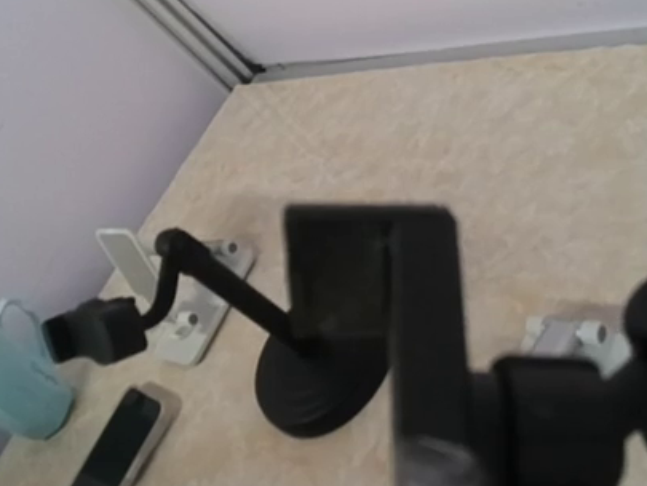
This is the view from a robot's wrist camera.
[request] Estimate how far the spot at pixel (x=90, y=368) lies from the spot at pixel (x=527, y=231) in the physical scene. In cm, please.
[reply] 46.5cm
[request] Work out how far the spot at pixel (x=635, y=104) is from the camera's viewpoint. In cm, please.
[reply] 49.7cm
[request] quick check: the spot at pixel (x=603, y=175) or the spot at pixel (x=484, y=37) closer to cam?
[reply] the spot at pixel (x=603, y=175)
[request] Verify: the spot at pixel (x=90, y=368) has smaller depth from the camera than the spot at pixel (x=527, y=231). Reply YES or NO.
[reply] NO
